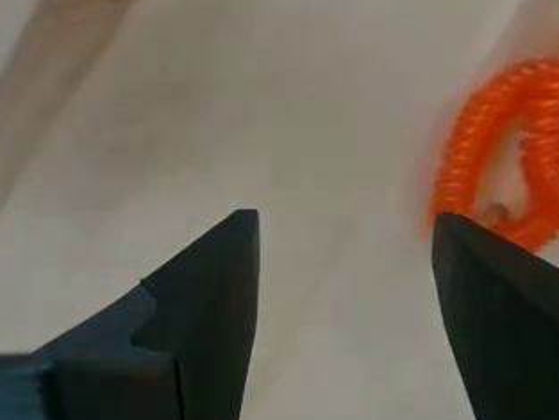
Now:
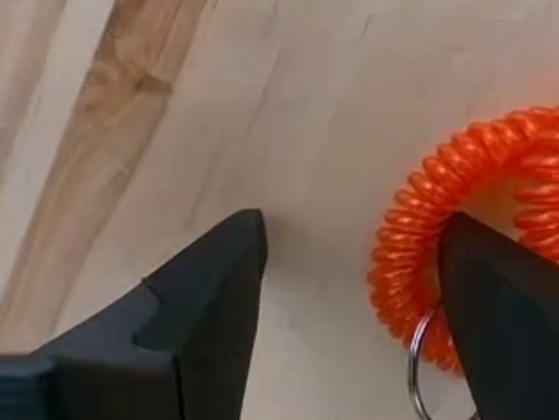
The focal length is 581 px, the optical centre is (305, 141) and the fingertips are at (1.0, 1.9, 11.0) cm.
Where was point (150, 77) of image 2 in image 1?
out of view
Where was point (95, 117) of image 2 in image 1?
[59, 13]
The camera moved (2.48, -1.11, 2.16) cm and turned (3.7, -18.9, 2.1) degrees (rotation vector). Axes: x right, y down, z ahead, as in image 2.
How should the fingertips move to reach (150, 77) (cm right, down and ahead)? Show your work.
Same point in image 1: out of view, so can't triangulate
Depth by eye ~ 9.1 cm
Right of the camera = (x - centre x) * depth / focal length = (150 - 305) * 9.1 / 581 = -2.4 cm
Down from the camera = (y - centre y) * depth / focal length = (77 - 141) * 9.1 / 581 = -1.0 cm
From the fingertips = (right, down, depth) - fingertips = (-2.4, -1.0, 9.1) - (1.0, 1.9, 11.0) = (-3.4, -2.9, -1.9) cm
Is that point where the fingertips would close? no
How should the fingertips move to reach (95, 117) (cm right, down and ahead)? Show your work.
Same point in image 1: (59, 13)
Lens distortion: small
With the camera's turn undone = (59, 13) rotated by (-3.7, 18.9, -2.1) degrees = (262, 65)
Disparity in x = 262 - 95 = 167 px
Pixels from centre = 262 - 305 = -43 px
Depth = (focal length * move right - pixels from centre * move ahead) / disparity = (581 * 2.48 - (-43) * 2.16) / 167 = (1440.88 - (-92.88)) / 167 = 1533.76 / 167 = 9.2 cm
Right of the camera = (x - centre x) * depth / focal length = (95 - 305) * 9.2 / 581 = -3.3 cm
Down from the camera = (y - centre y) * depth / focal length = (117 - 141) * 9.2 / 581 = -0.4 cm
From the fingertips = (right, down, depth) - fingertips = (-3.3, -0.4, 9.2) - (1.0, 1.9, 11.0) = (-4.3, -2.3, -1.8) cm
Is that point where the fingertips would close? no
